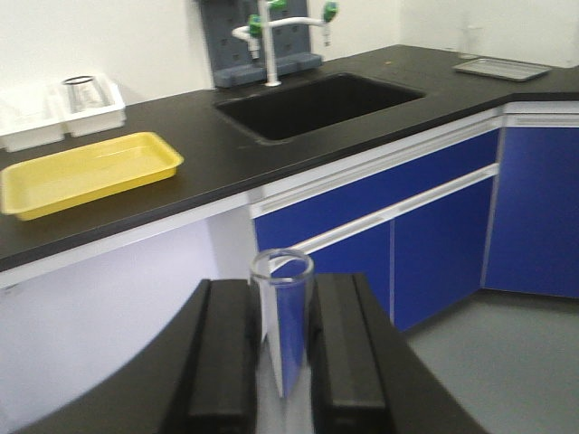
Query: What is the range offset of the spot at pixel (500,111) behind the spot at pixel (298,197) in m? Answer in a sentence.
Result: Measured from the camera, the spot at pixel (500,111) sits behind the spot at pixel (298,197) by 0.23 meters.
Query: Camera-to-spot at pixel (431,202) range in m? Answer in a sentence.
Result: The spot at pixel (431,202) lies at roughly 1.22 meters from the camera.
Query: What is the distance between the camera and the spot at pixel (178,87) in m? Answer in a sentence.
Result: Judging by eye, the spot at pixel (178,87) is 1.49 meters from the camera.
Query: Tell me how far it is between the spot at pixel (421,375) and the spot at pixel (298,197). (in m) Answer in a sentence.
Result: Measured in 3D, the distance from the spot at pixel (421,375) to the spot at pixel (298,197) is 0.91 meters.
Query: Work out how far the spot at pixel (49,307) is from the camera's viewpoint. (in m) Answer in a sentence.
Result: Looking through the camera, the spot at pixel (49,307) is about 1.14 meters away.
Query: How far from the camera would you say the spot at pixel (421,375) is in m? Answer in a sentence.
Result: The distance between the camera and the spot at pixel (421,375) comes out to 0.08 meters.
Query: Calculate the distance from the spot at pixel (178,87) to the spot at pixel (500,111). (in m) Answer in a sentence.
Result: The spot at pixel (500,111) lies at a distance from the spot at pixel (178,87) of about 0.99 meters.
